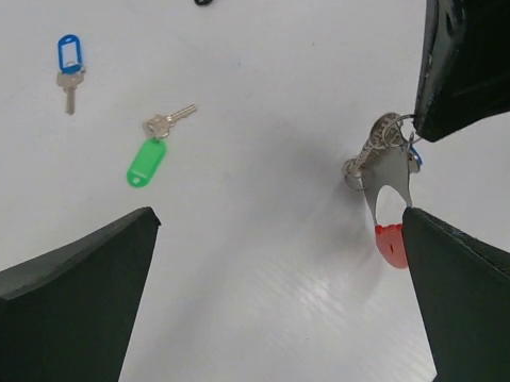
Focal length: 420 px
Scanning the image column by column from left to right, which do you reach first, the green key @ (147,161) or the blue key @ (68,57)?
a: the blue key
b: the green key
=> a: the blue key
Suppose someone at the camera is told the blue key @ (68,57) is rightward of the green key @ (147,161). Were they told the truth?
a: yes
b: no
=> b: no
